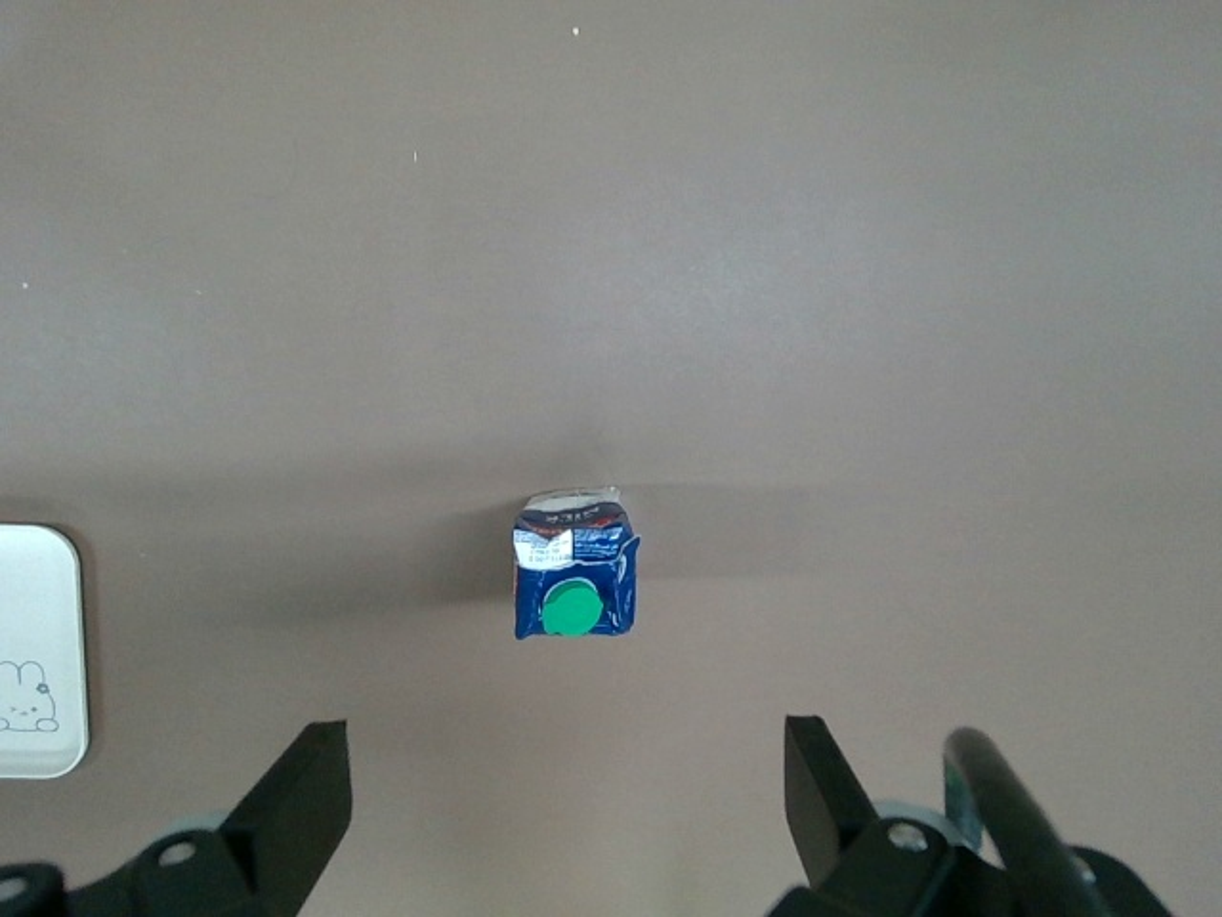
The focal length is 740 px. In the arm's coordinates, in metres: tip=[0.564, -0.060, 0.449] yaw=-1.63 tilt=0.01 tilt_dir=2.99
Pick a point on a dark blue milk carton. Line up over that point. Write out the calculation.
Dark blue milk carton: at (575, 539)
Where the gripper would land: (597, 468)
Error right in the picture ≈ -0.009 m
Error up in the picture ≈ -0.015 m
Picture right, in the arm's axes = (cos(yaw), sin(yaw)) = (cos(-1.63), sin(-1.63)) = (-0.059, -0.998)
Picture up, in the arm's axes = (-sin(yaw), cos(yaw)) = (0.998, -0.059)
Move = error right · picture right + error up · picture up = -0.009 · (-0.059, -0.998) + (-0.015) · (0.998, -0.059) = (-0.014, 0.010) m
Goal = tip + move = (0.564, -0.060) + (-0.014, 0.010) = (0.550, -0.050) m
Length of the move = √((-0.014)² + 0.010²) = 0.017 m
Lined up to begin with (within 0.02 m)? 0.017 < 0.02, so yes
